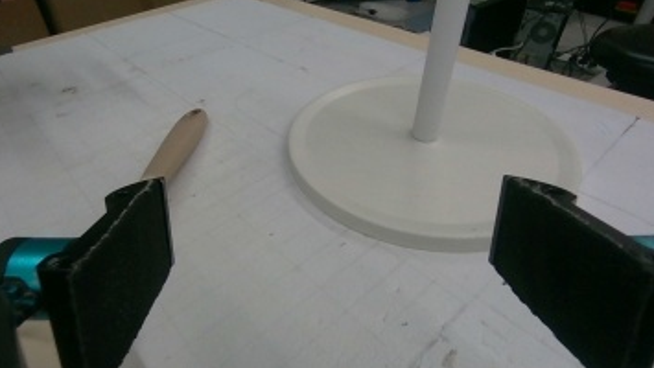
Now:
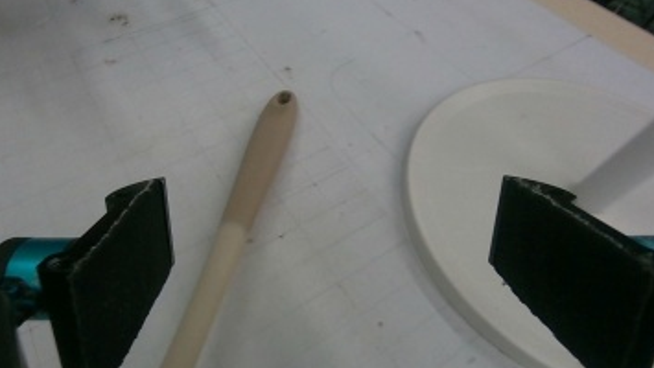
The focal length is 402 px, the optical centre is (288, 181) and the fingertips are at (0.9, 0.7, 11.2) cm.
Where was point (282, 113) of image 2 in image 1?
[193, 118]
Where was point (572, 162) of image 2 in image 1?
[408, 116]
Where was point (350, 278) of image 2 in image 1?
[248, 211]
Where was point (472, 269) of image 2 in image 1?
[340, 187]
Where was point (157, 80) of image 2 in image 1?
[98, 120]
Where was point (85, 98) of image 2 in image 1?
[39, 138]
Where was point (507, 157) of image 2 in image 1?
[366, 121]
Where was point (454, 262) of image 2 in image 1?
[326, 185]
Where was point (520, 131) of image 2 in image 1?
[375, 106]
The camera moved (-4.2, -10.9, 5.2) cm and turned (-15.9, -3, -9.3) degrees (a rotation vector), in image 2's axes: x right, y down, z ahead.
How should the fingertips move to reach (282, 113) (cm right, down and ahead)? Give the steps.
Same point in image 1: (193, 118)
Lens distortion: small
Corrected for the turn = (193, 118) rotated by (15.9, 3, 9.3) degrees = (229, -18)
Disparity in y = -18 - 113 = -131 px
Pixels from centre = -18 - 181 = -199 px
Depth = (focal length × move down - pixels from centre × move ahead) / disparity = (402 × (-10.9) - (-199) × 5.2) / (-131) = (-4381.8 - (-1034.8)) / (-131) = -3347 / (-131) = 25.5 cm
Right of the camera = (x - centre x) × depth / focal length = (282 - 288) × 25.5 / 402 = -0.4 cm
Down from the camera = (y - centre y) × depth / focal length = (113 - 181) × 25.5 / 402 = -4.3 cm
Offset = (right, down, depth) - fingertips = (-0.4, -4.3, 25.5) - (0.9, 0.7, 11.2) = (-1.3, -5.0, 14.3) cm
Between the fingers? no
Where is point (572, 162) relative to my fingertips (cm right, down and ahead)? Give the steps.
Same point in image 1: (408, 116)
Lens distortion: small
Corrected for the turn = (408, 116) rotated by (15.9, 3, 9.3) degrees = (462, 16)
Disparity in y = 16 - 162 = -146 px
Pixels from centre = 16 - 181 = -165 px
Depth = (focal length × move down - pixels from centre × move ahead) / disparity = (402 × (-10.9) - (-165) × 5.2) / (-146) = (-4381.8 - (-858)) / (-146) = -3523.8 / (-146) = 24.1 cm
Right of the camera ≈ 17.2 cm
Down from the camera ≈ -1.1 cm
Offset = (right, down, depth) - fingertips = (17.2, -1.1, 24.1) - (0.9, 0.7, 11.2) = (16.3, -1.8, 12.9) cm
Between the fingers? no
